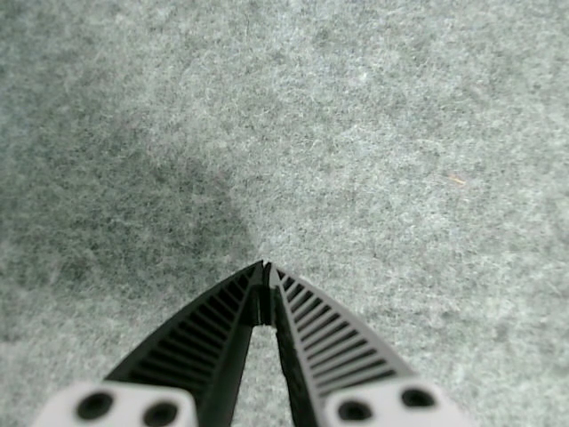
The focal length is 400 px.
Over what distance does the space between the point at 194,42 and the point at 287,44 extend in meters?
0.03

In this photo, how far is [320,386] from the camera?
7.4 centimetres

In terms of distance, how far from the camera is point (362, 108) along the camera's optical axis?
0.14m

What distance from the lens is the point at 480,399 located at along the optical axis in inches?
5.45

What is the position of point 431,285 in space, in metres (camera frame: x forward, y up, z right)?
(0.139, -0.025, 0.051)

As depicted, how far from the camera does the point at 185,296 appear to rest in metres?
0.14

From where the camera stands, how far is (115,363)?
0.14m

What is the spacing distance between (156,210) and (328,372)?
0.08 metres

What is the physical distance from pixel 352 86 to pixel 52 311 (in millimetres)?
126

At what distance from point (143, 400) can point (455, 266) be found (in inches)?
4.34

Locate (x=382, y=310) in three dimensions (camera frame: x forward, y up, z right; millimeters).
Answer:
(138, -33, 34)

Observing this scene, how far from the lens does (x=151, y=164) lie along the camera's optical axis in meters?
0.14

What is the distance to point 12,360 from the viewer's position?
0.13 m

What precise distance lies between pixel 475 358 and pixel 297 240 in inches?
2.89

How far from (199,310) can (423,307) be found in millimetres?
79

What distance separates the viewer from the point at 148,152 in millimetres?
136

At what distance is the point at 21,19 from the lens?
0.14 m

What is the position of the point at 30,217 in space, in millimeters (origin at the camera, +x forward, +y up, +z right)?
(135, -1, -85)
